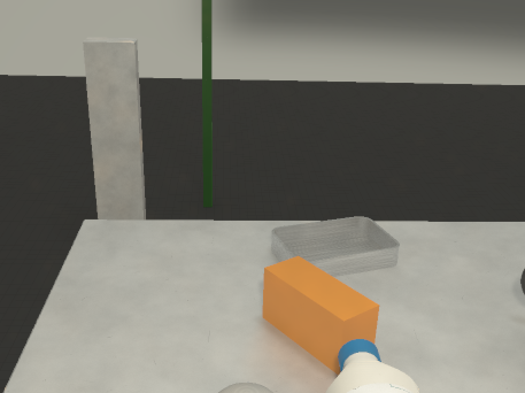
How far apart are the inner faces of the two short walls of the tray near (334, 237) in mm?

114 mm

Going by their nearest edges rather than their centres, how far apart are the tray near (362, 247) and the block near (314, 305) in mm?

43 mm

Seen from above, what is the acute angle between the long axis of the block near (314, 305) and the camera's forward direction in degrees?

38 degrees

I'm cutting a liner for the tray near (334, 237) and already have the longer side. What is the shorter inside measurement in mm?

76 mm

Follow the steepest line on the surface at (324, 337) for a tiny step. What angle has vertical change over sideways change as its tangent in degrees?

90 degrees

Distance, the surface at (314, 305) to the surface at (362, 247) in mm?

205 mm

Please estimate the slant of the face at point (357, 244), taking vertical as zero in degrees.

90 degrees

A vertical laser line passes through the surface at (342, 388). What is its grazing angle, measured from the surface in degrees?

46 degrees

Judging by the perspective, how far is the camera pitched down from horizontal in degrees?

23 degrees

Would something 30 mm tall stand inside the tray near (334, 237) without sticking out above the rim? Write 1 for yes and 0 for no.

0

